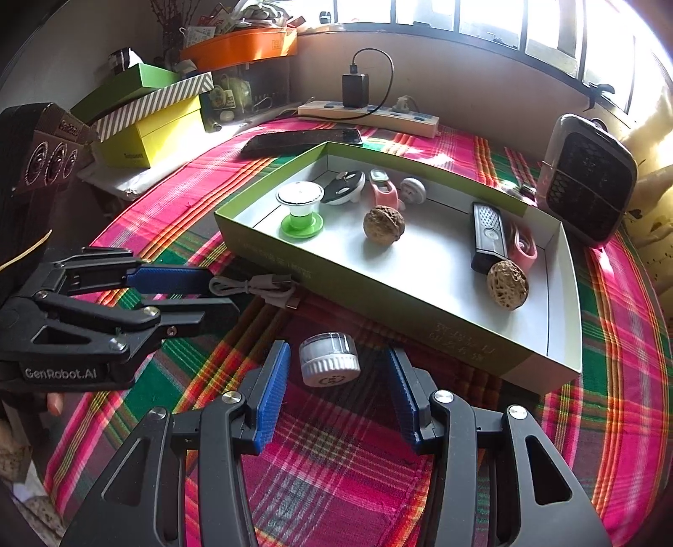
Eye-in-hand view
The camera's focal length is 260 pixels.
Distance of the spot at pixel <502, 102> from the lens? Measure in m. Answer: 0.341m
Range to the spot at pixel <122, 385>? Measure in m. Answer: 0.064m
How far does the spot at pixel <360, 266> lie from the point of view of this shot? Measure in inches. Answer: 6.8in
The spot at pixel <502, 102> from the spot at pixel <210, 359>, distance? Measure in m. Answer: 0.610m
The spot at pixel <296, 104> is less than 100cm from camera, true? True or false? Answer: true
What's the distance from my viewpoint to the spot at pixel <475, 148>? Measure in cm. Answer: 34.3cm
